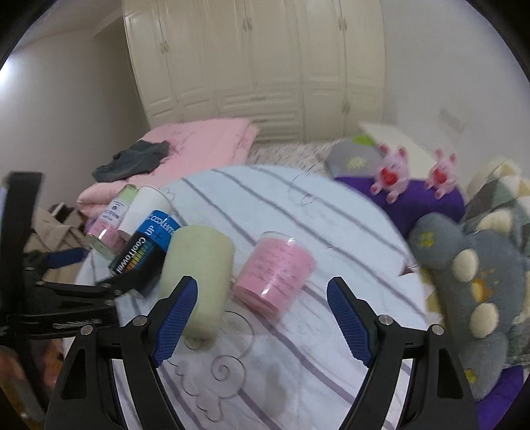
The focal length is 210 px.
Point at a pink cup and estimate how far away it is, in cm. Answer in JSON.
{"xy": [275, 271], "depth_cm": 18.1}
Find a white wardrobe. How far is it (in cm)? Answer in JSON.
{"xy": [258, 66], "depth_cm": 134.9}
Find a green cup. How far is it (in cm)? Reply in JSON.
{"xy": [199, 271], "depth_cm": 17.8}
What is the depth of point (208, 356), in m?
0.173
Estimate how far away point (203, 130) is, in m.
1.175
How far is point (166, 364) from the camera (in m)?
0.165
